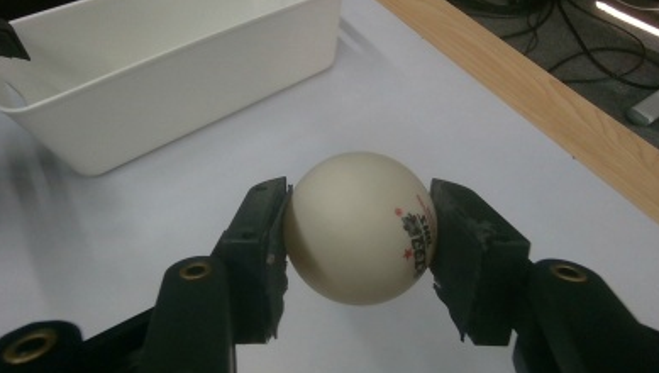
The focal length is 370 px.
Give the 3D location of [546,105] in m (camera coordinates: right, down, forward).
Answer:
(0.231, -0.086, 0.396)

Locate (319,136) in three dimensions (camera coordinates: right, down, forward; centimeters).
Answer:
(-1.0, -4.6, 34.3)

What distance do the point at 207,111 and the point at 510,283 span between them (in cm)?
30.3

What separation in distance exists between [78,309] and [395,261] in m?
0.27

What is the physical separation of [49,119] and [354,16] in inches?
12.95

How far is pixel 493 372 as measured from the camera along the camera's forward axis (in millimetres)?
247

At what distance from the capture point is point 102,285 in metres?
0.27

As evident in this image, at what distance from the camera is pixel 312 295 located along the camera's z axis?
0.883 ft

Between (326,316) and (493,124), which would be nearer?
(326,316)

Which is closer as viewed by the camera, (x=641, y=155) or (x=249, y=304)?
(x=249, y=304)

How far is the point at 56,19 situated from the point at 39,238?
17.3 cm

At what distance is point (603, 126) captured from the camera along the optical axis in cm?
38.4

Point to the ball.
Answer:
[359,238]

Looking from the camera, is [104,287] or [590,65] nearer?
[104,287]

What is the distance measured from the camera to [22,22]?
0.27m

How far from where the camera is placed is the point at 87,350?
0.197 feet

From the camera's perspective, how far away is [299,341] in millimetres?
253

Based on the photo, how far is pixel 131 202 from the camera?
303mm
